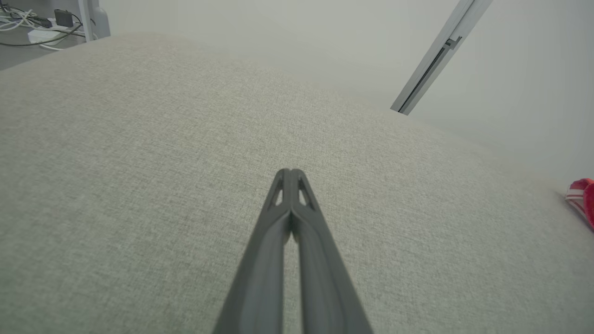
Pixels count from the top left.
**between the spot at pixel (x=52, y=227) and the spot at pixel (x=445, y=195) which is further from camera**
the spot at pixel (x=445, y=195)

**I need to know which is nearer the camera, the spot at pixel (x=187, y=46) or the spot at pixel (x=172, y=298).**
the spot at pixel (x=172, y=298)

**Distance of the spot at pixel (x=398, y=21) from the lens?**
59.1 centimeters

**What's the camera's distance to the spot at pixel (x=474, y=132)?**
73.8 centimeters

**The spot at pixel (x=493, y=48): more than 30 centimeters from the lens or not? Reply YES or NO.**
YES

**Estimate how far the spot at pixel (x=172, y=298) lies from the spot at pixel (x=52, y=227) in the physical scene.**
8.4 centimeters

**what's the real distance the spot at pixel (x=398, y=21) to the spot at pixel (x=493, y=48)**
26.7 centimeters

